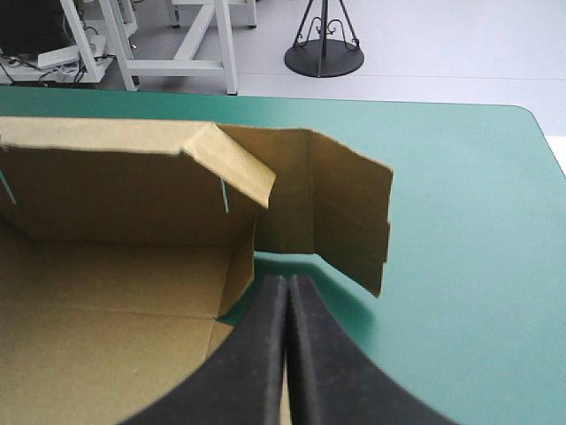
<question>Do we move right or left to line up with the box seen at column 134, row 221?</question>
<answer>Left</answer>
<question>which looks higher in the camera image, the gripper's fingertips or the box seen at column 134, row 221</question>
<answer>The box seen at column 134, row 221</answer>
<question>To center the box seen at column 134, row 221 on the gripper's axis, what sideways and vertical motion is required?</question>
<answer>0.178 meters to the left; 0.145 meters down</answer>
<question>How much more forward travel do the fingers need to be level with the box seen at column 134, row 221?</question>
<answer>0.373 meters</answer>
